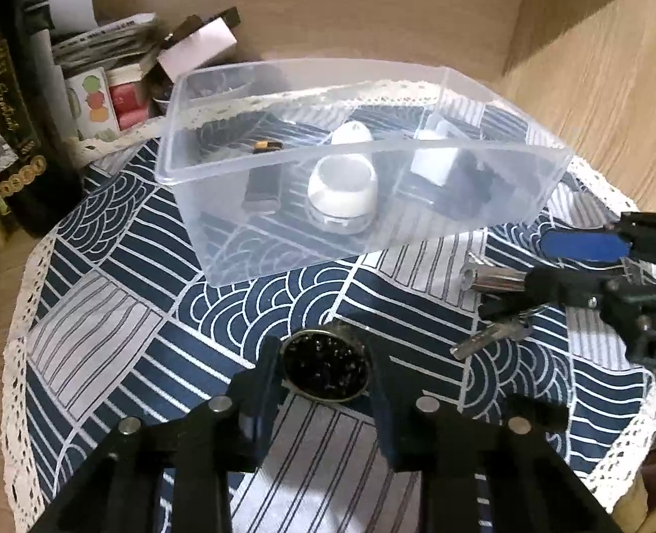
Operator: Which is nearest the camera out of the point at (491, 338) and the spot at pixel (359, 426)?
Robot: spot at pixel (359, 426)
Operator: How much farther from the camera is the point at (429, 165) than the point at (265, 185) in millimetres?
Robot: 21
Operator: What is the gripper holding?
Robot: It is holding a small round dark object with a shiny black face.
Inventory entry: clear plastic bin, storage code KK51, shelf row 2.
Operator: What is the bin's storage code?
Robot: KK51
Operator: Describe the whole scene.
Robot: A navy and white patterned cloth with a lace edge covers a wooden surface. On it sits a clear plastic bin with a white rounded item and a few other things inside, while dark and metallic items lie to the right. A dark bottle and some small boxes are at the upper left, and a black two-fingered gripper reaches in from the bottom.
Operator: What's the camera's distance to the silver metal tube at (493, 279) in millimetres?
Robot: 156
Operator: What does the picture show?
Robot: A black gripper holds a small round dark object above a blue and white patterned cloth, with a clear plastic bin behind it.
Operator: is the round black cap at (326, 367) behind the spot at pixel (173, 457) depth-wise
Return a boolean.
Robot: True
